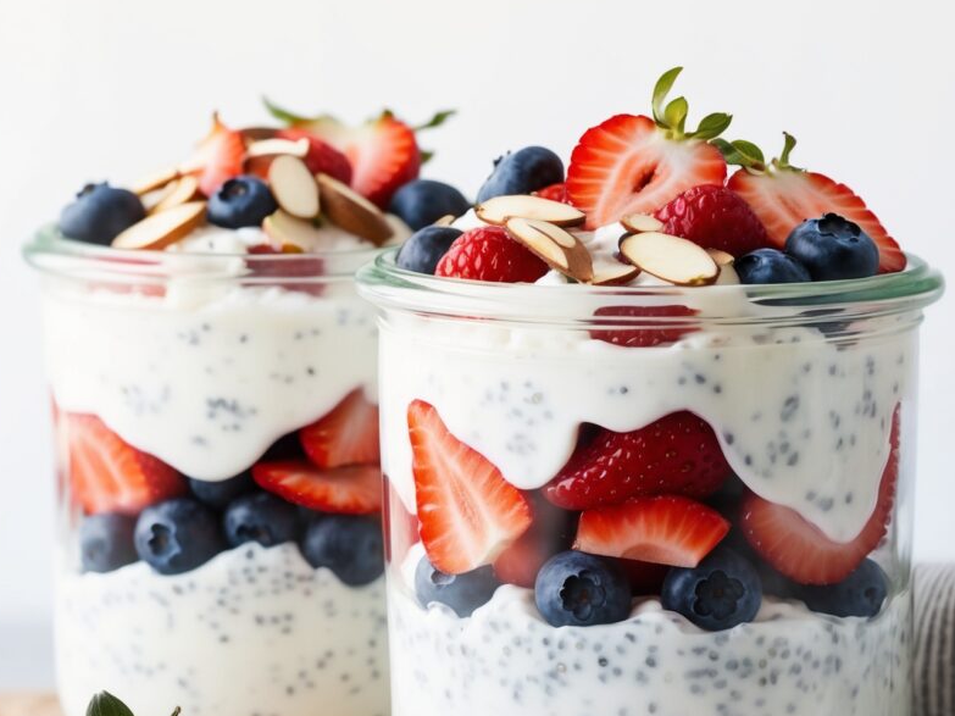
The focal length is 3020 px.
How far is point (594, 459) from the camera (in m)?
0.459
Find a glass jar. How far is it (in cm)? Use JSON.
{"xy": [631, 633], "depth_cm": 46.4}
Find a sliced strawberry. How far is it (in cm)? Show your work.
Location: (643, 465)
Endpoints: (544, 487), (720, 447)
Apparent size = sqrt((720 - 544)^2 + (487 - 447)^2) = 180 px
Physical size ≈ 2.7 cm
Depth = focal length * physical size / apparent size = 3020 * 2.7 / 180 = 45.3 cm
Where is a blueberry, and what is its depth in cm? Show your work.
Location: (714, 590)
Endpoints: (661, 595), (760, 587)
Apparent size = sqrt((760 - 661)^2 + (595 - 587)^2) = 99 px
Physical size ≈ 1.5 cm
Depth = focal length * physical size / apparent size = 3020 * 1.5 / 99 = 45.8 cm
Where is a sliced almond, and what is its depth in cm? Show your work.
Location: (528, 211)
Endpoints: (475, 207), (584, 216)
Apparent size = sqrt((584 - 475)^2 + (216 - 207)^2) = 109 px
Physical size ≈ 1.7 cm
Depth = focal length * physical size / apparent size = 3020 * 1.7 / 109 = 47.1 cm
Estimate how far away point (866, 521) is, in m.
0.476
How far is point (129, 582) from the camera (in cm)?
54.5
